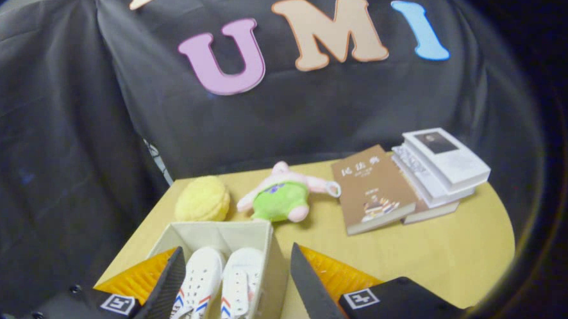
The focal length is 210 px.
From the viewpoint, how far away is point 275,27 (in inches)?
24.82

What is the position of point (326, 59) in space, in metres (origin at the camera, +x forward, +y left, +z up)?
(0.680, -0.173, 0.411)

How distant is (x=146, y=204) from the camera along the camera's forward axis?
0.773 metres

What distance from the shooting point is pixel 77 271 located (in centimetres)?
32.2

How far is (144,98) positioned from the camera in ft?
2.402

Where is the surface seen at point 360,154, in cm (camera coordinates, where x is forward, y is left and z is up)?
(64.5, -24.7, 2.0)

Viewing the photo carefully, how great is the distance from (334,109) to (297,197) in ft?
1.544

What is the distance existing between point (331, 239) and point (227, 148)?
2.047 feet

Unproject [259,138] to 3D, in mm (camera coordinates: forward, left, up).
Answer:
(859, 97, 99)

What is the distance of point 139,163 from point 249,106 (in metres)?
0.568

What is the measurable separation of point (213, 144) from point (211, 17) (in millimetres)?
635

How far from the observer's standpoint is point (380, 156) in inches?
23.09

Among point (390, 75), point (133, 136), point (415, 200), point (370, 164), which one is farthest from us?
point (133, 136)

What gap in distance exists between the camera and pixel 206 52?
69.3 centimetres

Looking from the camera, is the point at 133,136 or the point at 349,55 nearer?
the point at 349,55

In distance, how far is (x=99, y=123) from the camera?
22.70 inches

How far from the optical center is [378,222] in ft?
1.352

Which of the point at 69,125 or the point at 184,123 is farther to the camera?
the point at 184,123

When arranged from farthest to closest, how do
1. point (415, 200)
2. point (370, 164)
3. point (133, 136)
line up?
1. point (133, 136)
2. point (370, 164)
3. point (415, 200)

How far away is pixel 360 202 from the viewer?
1.540ft

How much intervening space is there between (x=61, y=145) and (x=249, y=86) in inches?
29.30

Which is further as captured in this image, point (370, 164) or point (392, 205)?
point (370, 164)

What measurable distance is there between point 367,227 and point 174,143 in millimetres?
843
